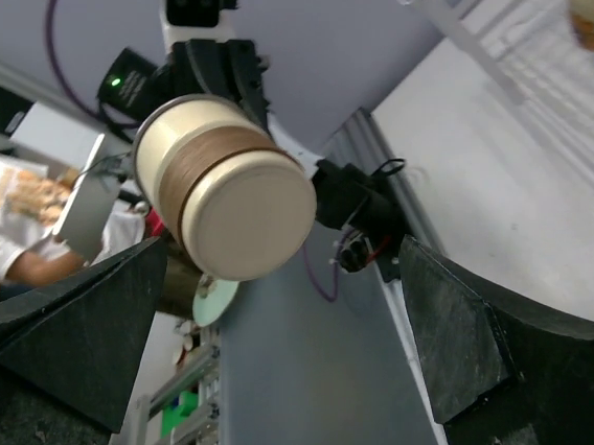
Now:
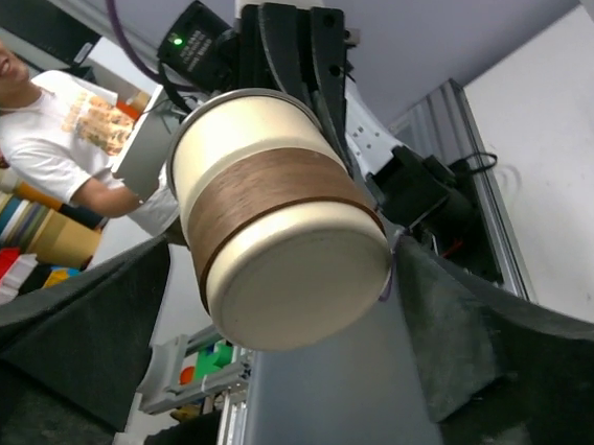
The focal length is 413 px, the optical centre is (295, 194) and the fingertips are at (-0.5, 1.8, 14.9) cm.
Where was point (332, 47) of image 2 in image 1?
[248, 68]
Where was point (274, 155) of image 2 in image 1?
[218, 130]
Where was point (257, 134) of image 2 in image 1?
[203, 120]
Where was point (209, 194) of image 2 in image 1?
[174, 164]
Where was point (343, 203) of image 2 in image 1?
[272, 151]
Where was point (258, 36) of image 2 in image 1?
[188, 65]
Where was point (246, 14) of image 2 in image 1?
[176, 49]
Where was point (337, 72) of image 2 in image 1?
[255, 85]
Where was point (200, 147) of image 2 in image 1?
[159, 139]
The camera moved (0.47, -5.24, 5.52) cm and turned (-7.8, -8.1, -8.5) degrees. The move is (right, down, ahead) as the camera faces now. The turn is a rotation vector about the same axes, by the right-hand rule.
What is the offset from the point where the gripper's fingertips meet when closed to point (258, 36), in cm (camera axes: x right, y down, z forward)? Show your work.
In image 1: (188, 65)
Lens distortion: small
With the camera's turn undone = (188, 65) rotated by (7.8, 8.1, 8.5) degrees = (269, -7)
Parallax in y = -7 - 36 = -43 px
Pixels from centre = -7 - 194 = -201 px
Depth = (focal length * move down - pixels from centre * move ahead) / parallax = (413 * (-5.24) - (-201) * 5.52) / (-43) = (-2164.12 - (-1109.52)) / (-43) = -1054.6 / (-43) = 24.5 cm
Right of the camera = (x - centre x) * depth / focal length = (258 - 295) * 24.5 / 413 = -2.2 cm
Down from the camera = (y - centre y) * depth / focal length = (36 - 194) * 24.5 / 413 = -9.4 cm
From the fingertips = (right, down, depth) - fingertips = (-2.2, -9.4, 24.5) - (-0.5, 1.8, 14.9) = (-1.7, -11.2, 9.6) cm
Between the fingers? no
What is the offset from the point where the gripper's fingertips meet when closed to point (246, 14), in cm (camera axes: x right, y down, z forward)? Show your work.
In image 1: (176, 49)
Lens distortion: small
With the camera's turn undone = (176, 49) rotated by (7.8, 8.1, 8.5) degrees = (259, -25)
Parallax in y = -25 - 14 = -39 px
Pixels from centre = -25 - 194 = -219 px
Depth = (focal length * move down - pixels from centre * move ahead) / parallax = (413 * (-5.24) - (-219) * 5.52) / (-39) = (-2164.12 - (-1208.88)) / (-39) = -955.24 / (-39) = 24.5 cm
Right of the camera = (x - centre x) * depth / focal length = (246 - 295) * 24.5 / 413 = -2.9 cm
Down from the camera = (y - centre y) * depth / focal length = (14 - 194) * 24.5 / 413 = -10.7 cm
From the fingertips = (right, down, depth) - fingertips = (-2.9, -10.7, 24.5) - (-0.5, 1.8, 14.9) = (-2.4, -12.5, 9.6) cm
Between the fingers? no
